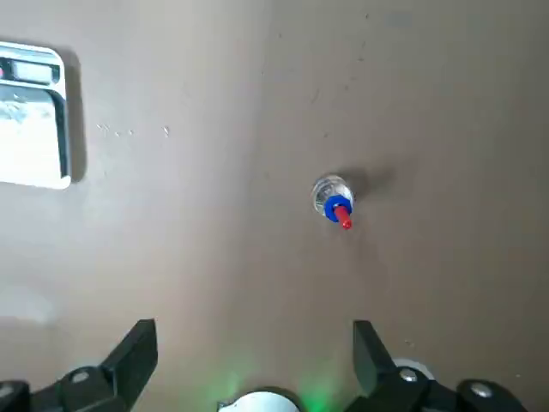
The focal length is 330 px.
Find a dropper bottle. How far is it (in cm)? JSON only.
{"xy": [332, 202], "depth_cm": 43.1}
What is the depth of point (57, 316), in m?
0.63
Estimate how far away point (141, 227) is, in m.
0.57
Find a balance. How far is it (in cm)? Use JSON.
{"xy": [33, 124], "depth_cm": 48.7}
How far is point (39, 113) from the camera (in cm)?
48.2
